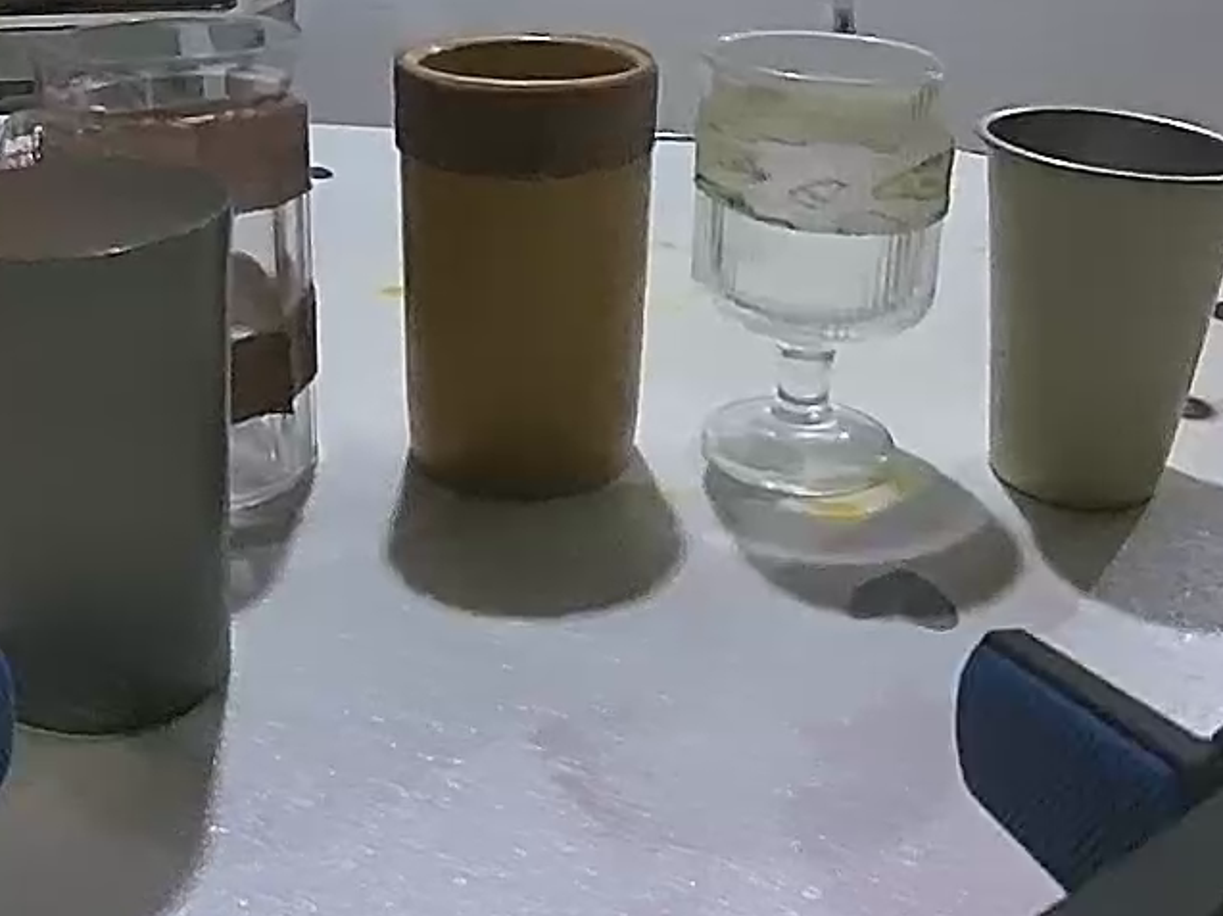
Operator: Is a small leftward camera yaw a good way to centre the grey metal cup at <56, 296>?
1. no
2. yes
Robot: 2
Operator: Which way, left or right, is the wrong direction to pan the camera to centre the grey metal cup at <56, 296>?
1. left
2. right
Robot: 2
